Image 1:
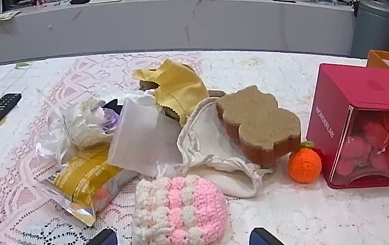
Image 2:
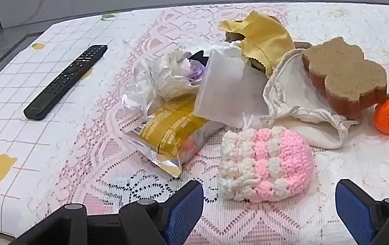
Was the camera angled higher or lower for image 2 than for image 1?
Lower

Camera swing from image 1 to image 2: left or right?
Left

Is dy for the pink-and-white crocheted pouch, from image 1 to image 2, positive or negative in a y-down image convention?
Negative

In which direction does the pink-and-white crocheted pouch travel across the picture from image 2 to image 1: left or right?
Left

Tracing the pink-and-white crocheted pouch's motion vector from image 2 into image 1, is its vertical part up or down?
Down

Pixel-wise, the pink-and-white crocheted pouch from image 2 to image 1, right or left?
Left

